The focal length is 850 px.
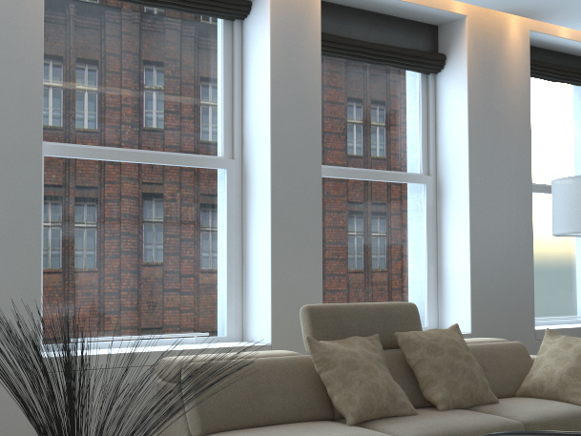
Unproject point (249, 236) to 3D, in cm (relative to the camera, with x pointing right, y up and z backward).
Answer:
(-26, -12, -540)

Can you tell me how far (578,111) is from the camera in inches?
301

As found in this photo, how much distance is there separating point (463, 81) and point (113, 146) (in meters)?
2.73

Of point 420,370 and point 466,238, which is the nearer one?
point 420,370

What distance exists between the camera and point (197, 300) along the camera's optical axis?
525cm

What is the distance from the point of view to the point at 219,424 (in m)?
3.82

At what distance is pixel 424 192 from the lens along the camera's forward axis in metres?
6.44

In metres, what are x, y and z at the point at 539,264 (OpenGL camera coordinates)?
(2.07, -0.39, -7.16)

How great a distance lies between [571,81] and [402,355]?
151 inches

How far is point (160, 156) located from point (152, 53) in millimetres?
646

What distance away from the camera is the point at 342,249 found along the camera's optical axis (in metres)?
5.95

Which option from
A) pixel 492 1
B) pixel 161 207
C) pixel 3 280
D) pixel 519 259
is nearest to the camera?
pixel 3 280

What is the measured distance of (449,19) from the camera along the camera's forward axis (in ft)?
21.0

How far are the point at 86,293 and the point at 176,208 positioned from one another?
2.57 feet

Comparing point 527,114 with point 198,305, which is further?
point 527,114

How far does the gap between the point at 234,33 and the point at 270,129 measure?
0.76m

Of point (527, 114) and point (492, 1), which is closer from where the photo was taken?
point (492, 1)

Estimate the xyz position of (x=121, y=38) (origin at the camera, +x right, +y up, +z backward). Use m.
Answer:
(-1.02, 1.09, -5.10)

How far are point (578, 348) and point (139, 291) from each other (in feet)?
8.41

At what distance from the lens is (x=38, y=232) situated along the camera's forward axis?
4349mm

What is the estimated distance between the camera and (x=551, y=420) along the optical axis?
437 cm

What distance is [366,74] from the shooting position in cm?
622

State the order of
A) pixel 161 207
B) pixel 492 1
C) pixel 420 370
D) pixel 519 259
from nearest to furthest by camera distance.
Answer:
1. pixel 420 370
2. pixel 161 207
3. pixel 492 1
4. pixel 519 259
